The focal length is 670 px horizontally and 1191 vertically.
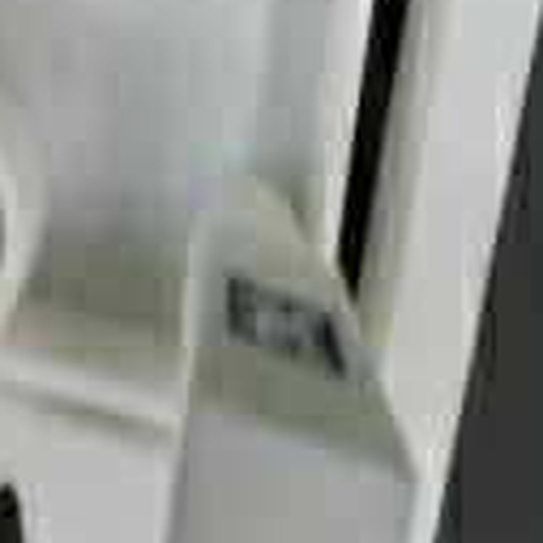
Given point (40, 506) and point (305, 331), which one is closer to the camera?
point (305, 331)

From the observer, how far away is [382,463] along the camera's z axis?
95mm

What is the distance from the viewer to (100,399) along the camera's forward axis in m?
0.161

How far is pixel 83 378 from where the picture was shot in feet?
0.528

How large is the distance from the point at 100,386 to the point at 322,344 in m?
0.065

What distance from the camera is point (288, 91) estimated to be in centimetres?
17.8

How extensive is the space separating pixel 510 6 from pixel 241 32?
6.6 cm

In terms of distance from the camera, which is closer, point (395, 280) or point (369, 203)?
point (395, 280)

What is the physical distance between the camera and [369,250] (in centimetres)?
17.8

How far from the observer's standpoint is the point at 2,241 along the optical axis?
0.176 m

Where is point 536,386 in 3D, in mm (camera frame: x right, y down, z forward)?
(77, 19, 199)

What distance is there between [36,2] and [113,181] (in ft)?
0.104

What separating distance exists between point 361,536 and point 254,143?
0.314ft

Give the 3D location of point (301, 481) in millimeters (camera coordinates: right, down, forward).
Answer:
(4, 16, 92)

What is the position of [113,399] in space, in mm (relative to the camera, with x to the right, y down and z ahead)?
(-38, 17, 161)

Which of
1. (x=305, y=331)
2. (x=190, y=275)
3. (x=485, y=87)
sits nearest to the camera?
(x=305, y=331)

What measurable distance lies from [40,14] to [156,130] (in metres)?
0.033

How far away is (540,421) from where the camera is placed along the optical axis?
0.201 meters

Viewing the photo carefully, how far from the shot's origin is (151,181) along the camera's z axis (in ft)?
0.585

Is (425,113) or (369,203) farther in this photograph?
(369,203)

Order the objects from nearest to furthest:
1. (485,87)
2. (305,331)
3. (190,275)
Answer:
(305,331), (485,87), (190,275)

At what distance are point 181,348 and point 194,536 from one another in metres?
0.091

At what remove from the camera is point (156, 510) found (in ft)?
0.534
